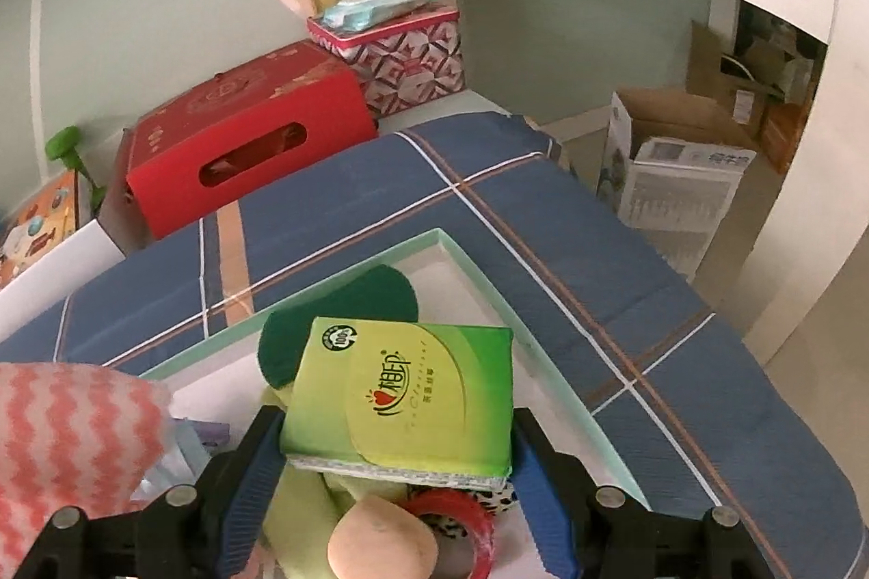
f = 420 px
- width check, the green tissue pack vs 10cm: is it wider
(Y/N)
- N.
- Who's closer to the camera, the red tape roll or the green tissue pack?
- The green tissue pack.
